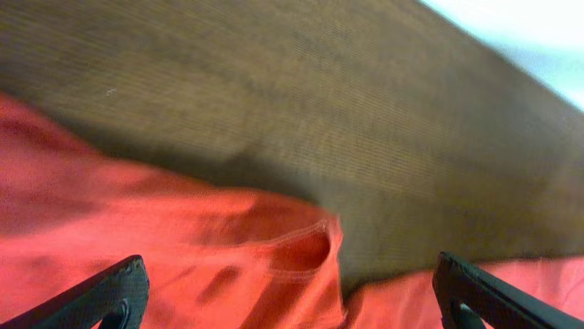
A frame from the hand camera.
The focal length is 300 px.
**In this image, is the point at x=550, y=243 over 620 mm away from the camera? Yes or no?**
no

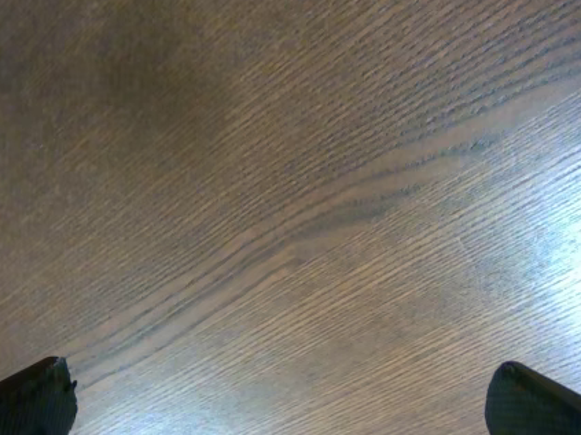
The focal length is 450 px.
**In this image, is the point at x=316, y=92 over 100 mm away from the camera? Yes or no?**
yes

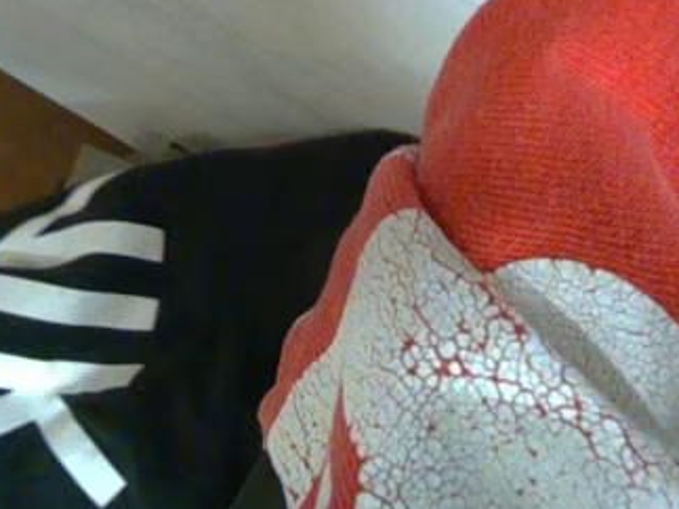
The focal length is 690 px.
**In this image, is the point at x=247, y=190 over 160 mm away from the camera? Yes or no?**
yes

